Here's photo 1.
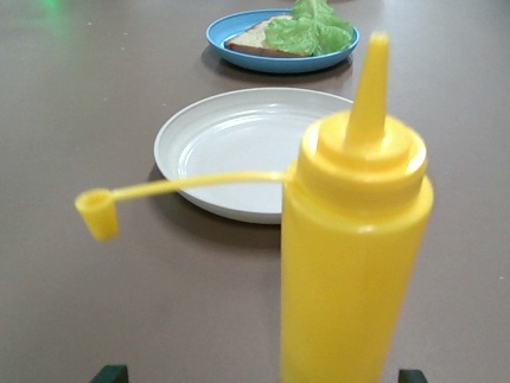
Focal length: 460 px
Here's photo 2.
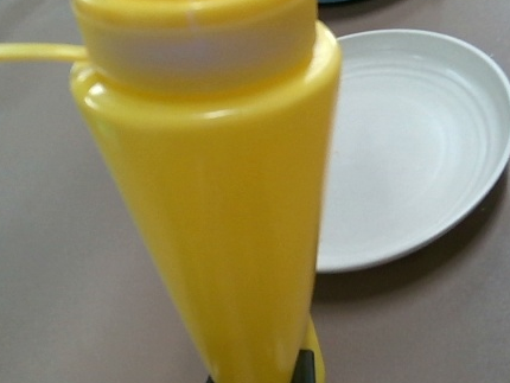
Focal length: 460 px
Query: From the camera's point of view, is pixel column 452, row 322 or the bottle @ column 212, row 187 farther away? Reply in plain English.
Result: When the bottle @ column 212, row 187 and pixel column 452, row 322 are compared by camera distance, the farther is pixel column 452, row 322.
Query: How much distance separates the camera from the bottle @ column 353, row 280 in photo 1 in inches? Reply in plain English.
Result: The bottle @ column 353, row 280 in photo 1 is at a depth of 5.4 inches.
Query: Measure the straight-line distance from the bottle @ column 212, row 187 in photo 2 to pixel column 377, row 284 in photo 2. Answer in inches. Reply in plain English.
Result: The distance separating the bottle @ column 212, row 187 in photo 2 and pixel column 377, row 284 in photo 2 is roughly 7.4 inches.
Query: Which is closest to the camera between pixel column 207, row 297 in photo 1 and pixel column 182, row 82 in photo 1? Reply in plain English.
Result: In the comparison between pixel column 207, row 297 in photo 1 and pixel column 182, row 82 in photo 1, the closer to the camera is pixel column 207, row 297 in photo 1.
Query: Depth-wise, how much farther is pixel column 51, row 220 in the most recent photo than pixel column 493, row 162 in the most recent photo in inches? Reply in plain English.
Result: The difference in camera distance, pixel column 51, row 220 in the most recent photo minus pixel column 493, row 162 in the most recent photo, is 6.1 inches.
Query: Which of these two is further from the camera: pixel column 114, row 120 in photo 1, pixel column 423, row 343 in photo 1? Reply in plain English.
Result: Between pixel column 114, row 120 in photo 1 and pixel column 423, row 343 in photo 1, the more distant from the lens is pixel column 114, row 120 in photo 1.
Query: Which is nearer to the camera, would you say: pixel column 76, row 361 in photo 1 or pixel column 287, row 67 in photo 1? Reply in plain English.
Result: From the camera's viewpoint, the closer of pixel column 76, row 361 in photo 1 and pixel column 287, row 67 in photo 1 is pixel column 76, row 361 in photo 1.
